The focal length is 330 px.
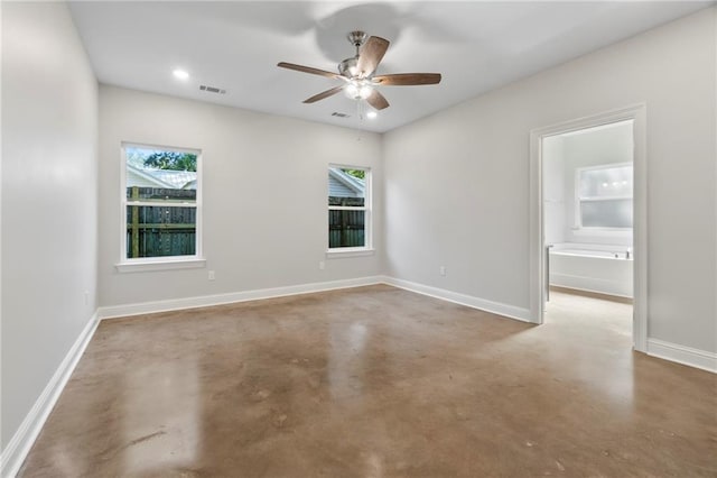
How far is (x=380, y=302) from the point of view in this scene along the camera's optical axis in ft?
15.7

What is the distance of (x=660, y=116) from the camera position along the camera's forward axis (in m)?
2.81

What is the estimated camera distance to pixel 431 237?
17.0 feet

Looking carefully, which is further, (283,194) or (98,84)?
(283,194)

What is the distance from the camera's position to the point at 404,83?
3.00 m

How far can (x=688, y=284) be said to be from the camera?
2.68 meters

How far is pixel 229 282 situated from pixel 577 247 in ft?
20.2

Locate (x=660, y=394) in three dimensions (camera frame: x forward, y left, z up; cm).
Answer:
(221, -204, -105)

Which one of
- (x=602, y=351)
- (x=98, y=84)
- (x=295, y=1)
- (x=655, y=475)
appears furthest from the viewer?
(x=98, y=84)

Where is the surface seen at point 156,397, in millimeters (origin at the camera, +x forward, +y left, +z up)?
(2193, 1360, -1066)

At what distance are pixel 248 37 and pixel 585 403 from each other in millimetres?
3916

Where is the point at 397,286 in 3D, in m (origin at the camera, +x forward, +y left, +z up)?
(5.90, -0.70, -0.86)

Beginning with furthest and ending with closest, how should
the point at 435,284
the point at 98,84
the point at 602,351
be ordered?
the point at 435,284 → the point at 98,84 → the point at 602,351

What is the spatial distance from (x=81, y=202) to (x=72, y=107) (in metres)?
0.84

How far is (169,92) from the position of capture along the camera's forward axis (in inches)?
166

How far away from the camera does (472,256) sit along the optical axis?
454 cm

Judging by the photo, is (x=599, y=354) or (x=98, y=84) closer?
(x=599, y=354)

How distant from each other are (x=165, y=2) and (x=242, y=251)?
311cm

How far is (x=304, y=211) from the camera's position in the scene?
5410 mm

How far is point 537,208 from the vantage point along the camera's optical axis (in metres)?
3.72

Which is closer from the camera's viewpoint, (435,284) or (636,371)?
(636,371)

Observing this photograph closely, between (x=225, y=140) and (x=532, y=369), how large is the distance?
464cm

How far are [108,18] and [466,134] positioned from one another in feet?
13.3
